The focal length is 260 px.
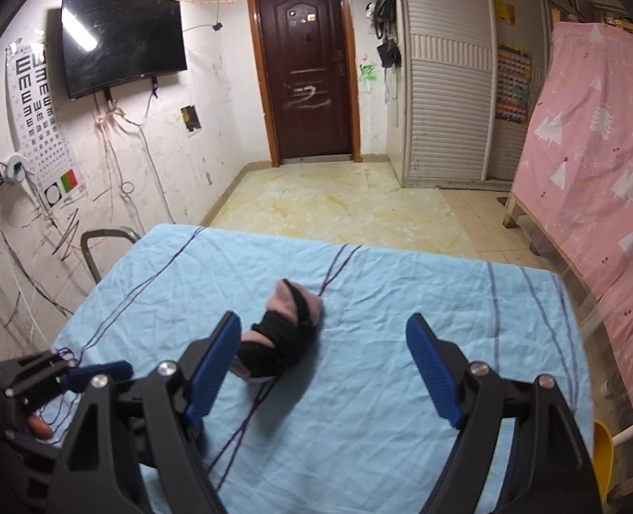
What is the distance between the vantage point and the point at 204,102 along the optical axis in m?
1.582

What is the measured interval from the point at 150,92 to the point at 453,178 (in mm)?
2221

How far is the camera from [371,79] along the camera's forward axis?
73.62 inches

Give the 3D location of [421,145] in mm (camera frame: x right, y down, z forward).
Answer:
(785, -836, 1697)

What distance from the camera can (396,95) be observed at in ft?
5.263

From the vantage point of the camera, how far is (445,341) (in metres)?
0.086

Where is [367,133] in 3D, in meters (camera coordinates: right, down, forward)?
(0.487, -1.179, 2.241)

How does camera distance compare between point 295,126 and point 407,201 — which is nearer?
point 407,201

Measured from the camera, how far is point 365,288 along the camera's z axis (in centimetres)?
23.3

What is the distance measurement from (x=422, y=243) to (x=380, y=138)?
1.367 metres

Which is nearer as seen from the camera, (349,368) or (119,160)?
(349,368)

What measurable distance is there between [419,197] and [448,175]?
36.4 centimetres

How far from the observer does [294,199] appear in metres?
1.930

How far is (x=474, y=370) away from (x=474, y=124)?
2114mm

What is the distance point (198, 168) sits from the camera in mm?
1622

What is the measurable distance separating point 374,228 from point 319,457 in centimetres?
151.1

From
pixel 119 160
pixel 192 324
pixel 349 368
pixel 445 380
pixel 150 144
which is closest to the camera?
pixel 445 380

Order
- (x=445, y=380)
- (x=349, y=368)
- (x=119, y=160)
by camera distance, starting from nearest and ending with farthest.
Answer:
(x=445, y=380) < (x=349, y=368) < (x=119, y=160)

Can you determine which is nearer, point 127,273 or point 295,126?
point 127,273

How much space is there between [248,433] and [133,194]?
1277 mm

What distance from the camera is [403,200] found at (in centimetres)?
178.4

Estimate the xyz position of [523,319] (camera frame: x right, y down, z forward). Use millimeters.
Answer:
(188, 58, 175)

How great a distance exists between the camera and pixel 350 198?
6.147 ft
